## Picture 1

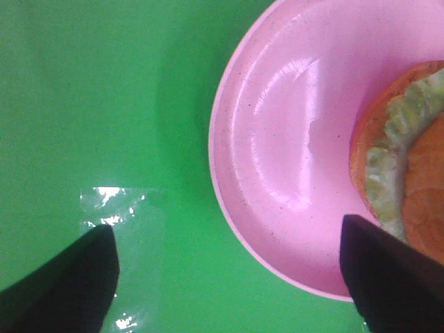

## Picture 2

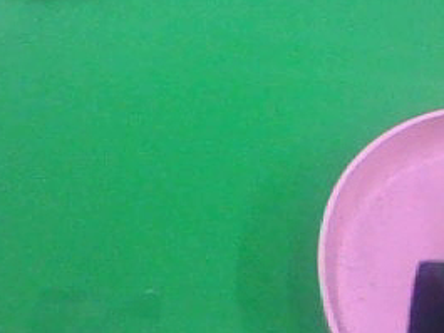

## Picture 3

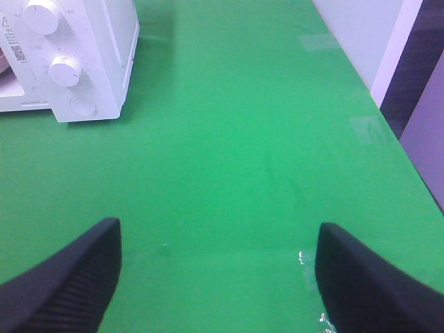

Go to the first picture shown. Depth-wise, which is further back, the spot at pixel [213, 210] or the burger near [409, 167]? The spot at pixel [213, 210].
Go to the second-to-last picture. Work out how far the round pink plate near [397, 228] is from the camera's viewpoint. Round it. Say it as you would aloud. Forty-three centimetres.
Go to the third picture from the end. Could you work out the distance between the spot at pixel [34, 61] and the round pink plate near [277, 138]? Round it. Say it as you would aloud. Fifteen centimetres.
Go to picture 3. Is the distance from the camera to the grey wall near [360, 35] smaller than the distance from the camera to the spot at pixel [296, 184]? No.
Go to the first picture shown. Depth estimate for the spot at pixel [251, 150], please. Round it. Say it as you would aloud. Twenty-two centimetres.
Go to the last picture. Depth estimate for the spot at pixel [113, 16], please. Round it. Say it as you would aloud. Fifty centimetres.
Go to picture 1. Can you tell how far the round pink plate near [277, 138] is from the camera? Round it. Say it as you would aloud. Twenty-two centimetres.
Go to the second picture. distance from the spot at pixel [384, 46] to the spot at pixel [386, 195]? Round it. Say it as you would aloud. Twelve centimetres.
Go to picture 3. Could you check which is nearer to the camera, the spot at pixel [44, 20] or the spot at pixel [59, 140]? The spot at pixel [44, 20].
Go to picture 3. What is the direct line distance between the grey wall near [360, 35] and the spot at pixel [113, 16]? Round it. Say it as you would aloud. Forty centimetres.
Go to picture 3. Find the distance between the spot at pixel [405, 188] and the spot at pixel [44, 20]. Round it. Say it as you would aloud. Forty-six centimetres.
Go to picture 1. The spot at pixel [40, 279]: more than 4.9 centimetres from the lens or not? Yes.
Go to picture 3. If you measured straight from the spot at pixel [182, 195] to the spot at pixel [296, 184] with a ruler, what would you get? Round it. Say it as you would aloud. Fifteen centimetres.
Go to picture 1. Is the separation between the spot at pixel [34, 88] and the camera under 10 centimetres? No.
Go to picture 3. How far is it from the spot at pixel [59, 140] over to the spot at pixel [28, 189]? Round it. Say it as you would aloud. Nine centimetres.
